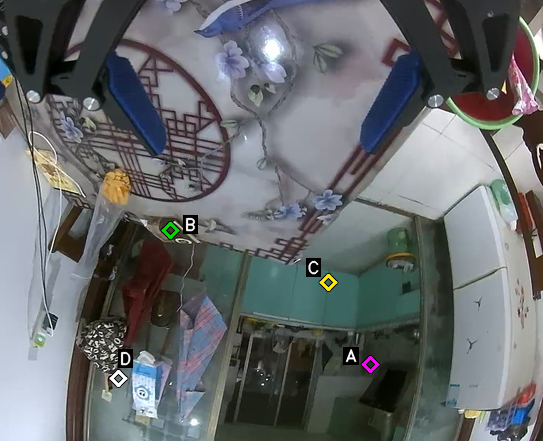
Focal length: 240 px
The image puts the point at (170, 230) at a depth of 25.5 inches.
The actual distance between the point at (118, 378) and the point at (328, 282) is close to 95.2 inches.
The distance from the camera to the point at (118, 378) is 32.2 inches.
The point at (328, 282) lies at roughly 108.2 inches from the camera.
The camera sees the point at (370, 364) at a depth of 103.4 inches.
